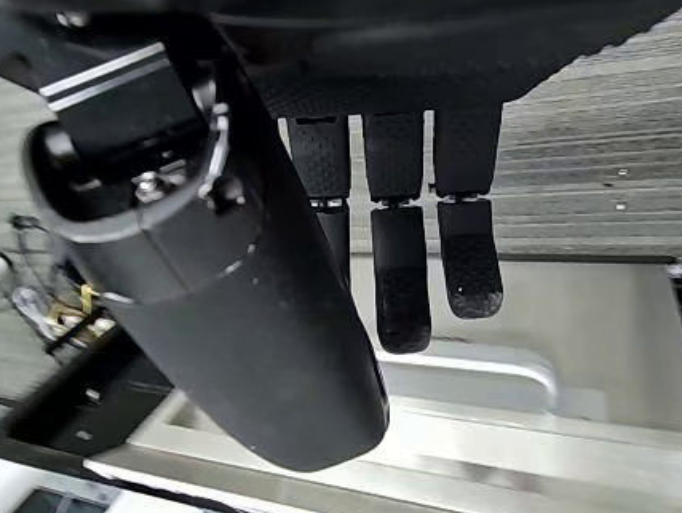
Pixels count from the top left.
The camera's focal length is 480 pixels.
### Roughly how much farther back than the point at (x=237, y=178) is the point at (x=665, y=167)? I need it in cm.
56.6 cm

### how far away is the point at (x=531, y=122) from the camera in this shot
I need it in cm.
65.3 cm

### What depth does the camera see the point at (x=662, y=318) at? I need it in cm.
30.6 cm

